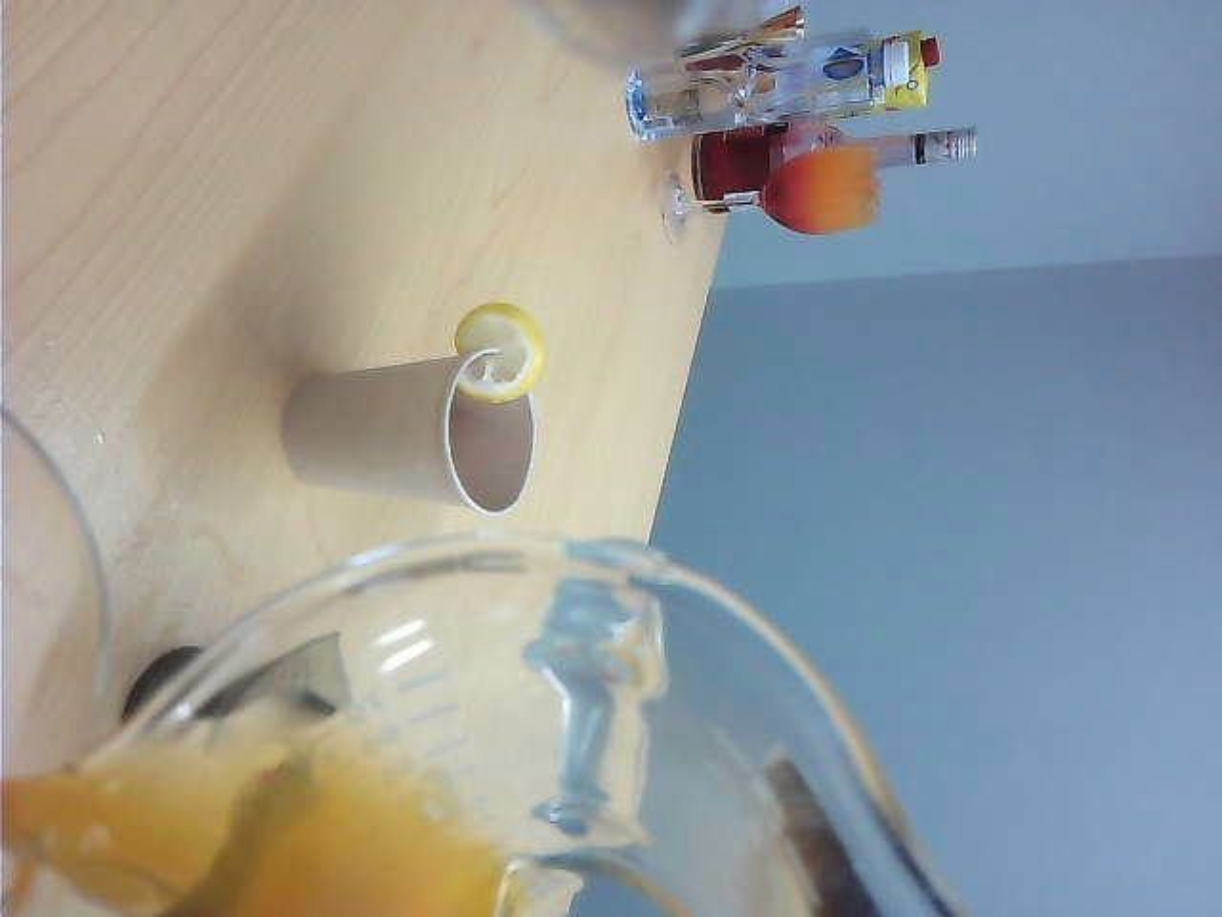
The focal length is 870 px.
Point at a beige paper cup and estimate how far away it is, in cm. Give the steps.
Location: (396, 430)
Endpoints: (288, 400), (533, 442)
Apparent span = sqrt((533 - 288)**2 + (442 - 400)**2) = 249 px
Physical span ~ 11.1 cm
Depth = focal length * physical span / apparent span = 870 * 11.1 / 249 = 38.8 cm
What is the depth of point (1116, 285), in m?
2.24
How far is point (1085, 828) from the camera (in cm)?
147.3
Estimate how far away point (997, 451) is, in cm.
199.3
